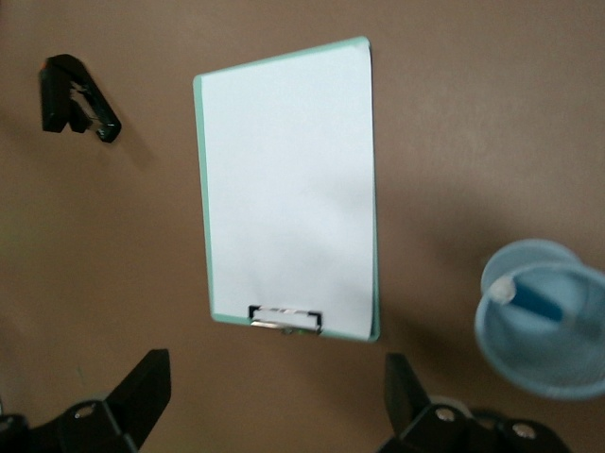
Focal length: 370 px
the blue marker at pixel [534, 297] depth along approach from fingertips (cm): 10.3
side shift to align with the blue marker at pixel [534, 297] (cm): right: 18.1
